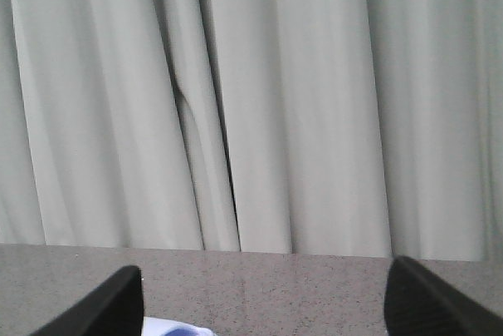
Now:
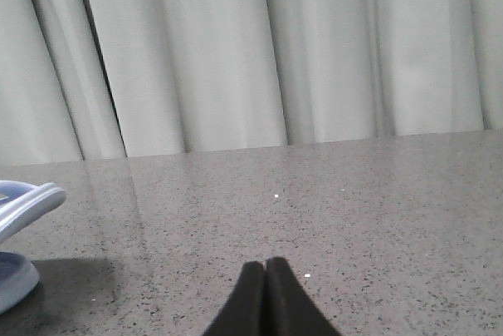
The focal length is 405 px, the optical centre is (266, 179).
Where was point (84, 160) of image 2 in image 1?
[204, 249]
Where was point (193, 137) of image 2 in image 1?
[301, 238]
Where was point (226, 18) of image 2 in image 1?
[341, 142]
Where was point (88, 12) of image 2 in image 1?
[223, 130]
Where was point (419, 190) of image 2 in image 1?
out of view
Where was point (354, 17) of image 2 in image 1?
[467, 146]
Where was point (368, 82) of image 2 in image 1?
[479, 206]
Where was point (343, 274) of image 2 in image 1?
out of view
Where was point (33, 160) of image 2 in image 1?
[163, 245]
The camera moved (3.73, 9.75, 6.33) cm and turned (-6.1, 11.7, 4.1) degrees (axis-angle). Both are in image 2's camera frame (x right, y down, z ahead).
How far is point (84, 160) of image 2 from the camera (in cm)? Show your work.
In image 1: (204, 249)
Lens distortion: small
Corrected for the turn = (204, 249) rotated by (6.1, -11.7, -4.1) degrees = (121, 215)
Shift in y = 215 - 160 = 55 px
Pixels from centre = 215 - 179 = 36 px
Depth = (focal length * move down - pixels from centre * move ahead) / shift = (405 * 9.75 - 36 * 6.33) / 55 = (3948.75 - 227.88) / 55 = 3720.87 / 55 = 67.7 cm
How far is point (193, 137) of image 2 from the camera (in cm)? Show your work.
In image 1: (301, 238)
Lens distortion: small
Corrected for the turn = (301, 238) rotated by (6.1, -11.7, -4.1) degrees = (221, 195)
Shift in y = 195 - 137 = 58 px
Pixels from centre = 195 - 179 = 16 px
Depth = (focal length * move down - pixels from centre * move ahead) / shift = (405 * 9.75 - 16 * 6.33) / 58 = (3948.75 - 101.28) / 58 = 3847.47 / 58 = 66.3 cm
